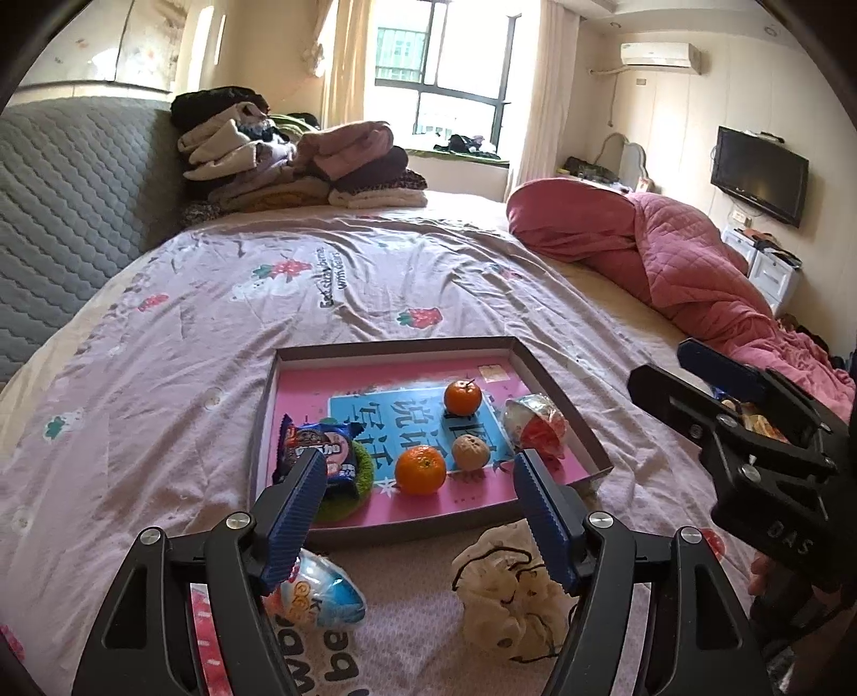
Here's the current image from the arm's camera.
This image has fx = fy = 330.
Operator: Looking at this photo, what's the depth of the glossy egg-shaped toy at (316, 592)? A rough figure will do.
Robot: 14 cm
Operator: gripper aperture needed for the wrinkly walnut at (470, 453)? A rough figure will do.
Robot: 3 cm
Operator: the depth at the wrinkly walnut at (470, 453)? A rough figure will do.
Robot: 27 cm
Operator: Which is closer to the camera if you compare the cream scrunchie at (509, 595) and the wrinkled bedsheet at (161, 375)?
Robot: the cream scrunchie
